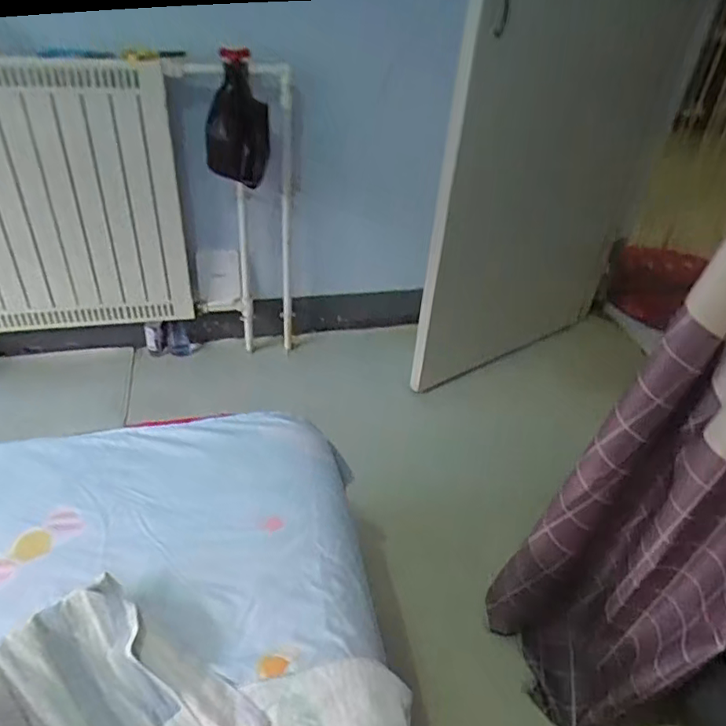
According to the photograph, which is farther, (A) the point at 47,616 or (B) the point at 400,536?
(B) the point at 400,536

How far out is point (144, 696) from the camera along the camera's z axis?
665mm

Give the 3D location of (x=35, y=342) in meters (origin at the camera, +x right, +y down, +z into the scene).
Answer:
(-1.020, -0.062, 1.820)

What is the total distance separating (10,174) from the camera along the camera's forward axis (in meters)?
1.488

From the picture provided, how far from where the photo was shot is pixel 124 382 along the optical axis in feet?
6.519

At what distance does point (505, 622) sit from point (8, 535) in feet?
3.140

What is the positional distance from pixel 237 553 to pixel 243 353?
50.15 inches

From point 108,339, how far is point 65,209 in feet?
1.484

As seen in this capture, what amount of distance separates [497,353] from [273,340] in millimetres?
862

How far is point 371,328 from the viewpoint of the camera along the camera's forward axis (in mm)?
2159

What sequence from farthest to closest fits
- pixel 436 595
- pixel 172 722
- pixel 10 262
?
pixel 10 262, pixel 436 595, pixel 172 722

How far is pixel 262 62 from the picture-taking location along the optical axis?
1.443 m

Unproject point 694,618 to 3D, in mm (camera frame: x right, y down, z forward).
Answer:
(538, 415, 947)

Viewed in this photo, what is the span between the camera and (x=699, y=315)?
854 mm

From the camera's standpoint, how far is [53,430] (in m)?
1.981

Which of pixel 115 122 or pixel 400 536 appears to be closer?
pixel 400 536

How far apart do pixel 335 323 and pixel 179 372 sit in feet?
1.864

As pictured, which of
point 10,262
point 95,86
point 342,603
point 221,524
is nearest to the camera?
point 342,603

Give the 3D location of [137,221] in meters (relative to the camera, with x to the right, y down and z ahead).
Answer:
(-0.634, -0.398, 1.639)

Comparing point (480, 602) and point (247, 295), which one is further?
point (247, 295)

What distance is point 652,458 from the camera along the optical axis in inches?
38.43

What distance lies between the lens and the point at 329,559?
82.7cm

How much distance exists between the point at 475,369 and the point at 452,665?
120.9 cm
